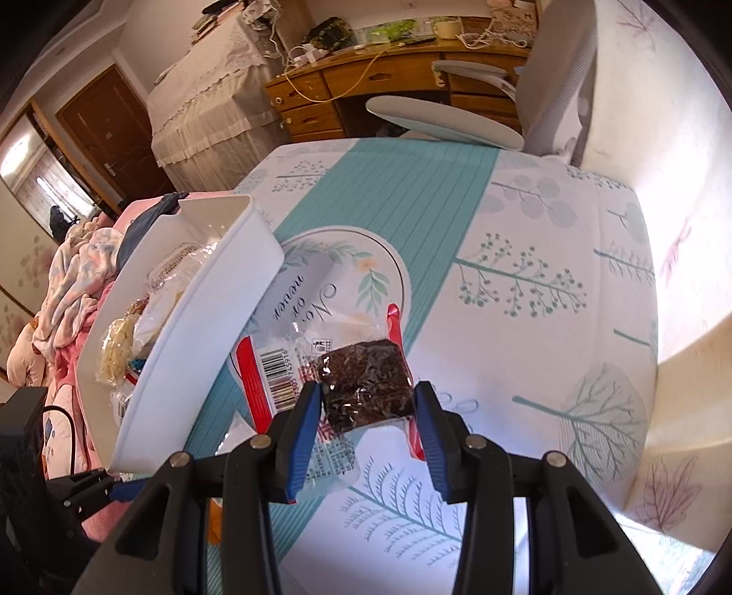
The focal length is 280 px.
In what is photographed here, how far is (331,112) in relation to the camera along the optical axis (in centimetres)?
96.9

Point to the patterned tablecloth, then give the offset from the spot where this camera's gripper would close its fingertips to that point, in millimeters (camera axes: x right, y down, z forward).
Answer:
(526, 283), offset (135, -63, 82)

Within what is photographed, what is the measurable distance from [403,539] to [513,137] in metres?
0.462

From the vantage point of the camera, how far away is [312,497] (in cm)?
18.0

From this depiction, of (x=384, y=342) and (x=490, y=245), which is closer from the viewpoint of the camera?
(x=384, y=342)

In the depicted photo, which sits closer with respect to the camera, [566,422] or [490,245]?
[566,422]

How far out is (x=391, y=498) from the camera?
16.6 centimetres

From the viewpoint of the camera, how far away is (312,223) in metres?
0.324

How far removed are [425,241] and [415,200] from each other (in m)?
0.066

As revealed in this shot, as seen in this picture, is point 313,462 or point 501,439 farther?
point 501,439

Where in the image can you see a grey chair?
[558,78]

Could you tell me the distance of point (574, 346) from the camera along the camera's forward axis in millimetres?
174

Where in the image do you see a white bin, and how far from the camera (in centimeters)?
(196, 329), 21.5 centimeters

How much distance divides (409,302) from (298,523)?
0.207 meters

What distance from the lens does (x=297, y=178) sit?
39.3 centimetres

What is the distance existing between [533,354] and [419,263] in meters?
0.128

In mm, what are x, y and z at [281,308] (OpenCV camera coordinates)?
(-86, -7, 273)

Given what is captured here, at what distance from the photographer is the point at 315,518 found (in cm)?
17.1

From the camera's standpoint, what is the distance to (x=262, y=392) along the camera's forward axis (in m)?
0.129

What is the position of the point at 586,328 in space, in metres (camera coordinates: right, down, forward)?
(0.178, 0.011, 0.176)

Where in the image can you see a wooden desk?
(393, 78)
